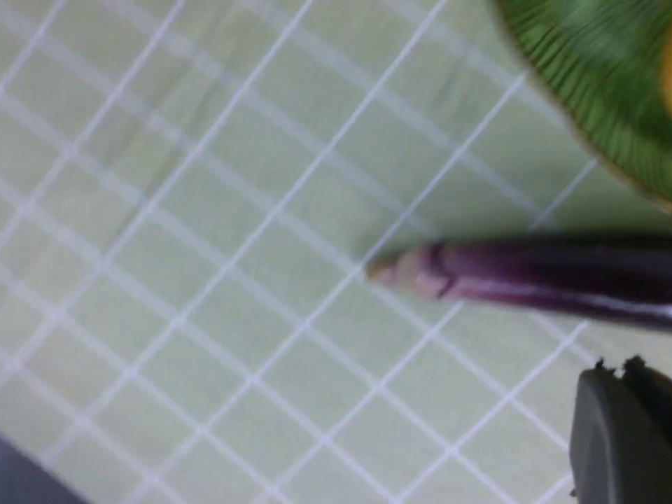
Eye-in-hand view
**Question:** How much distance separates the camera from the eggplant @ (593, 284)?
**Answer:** 25.5 centimeters

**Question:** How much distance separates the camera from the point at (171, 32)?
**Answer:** 31.1 centimeters

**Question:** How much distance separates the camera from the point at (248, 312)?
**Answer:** 31.8 centimeters

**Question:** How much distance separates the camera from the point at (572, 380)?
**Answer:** 29.6 centimeters

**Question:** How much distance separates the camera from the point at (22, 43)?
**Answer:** 32.3 centimeters

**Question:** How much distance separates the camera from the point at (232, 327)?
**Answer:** 32.0 centimeters

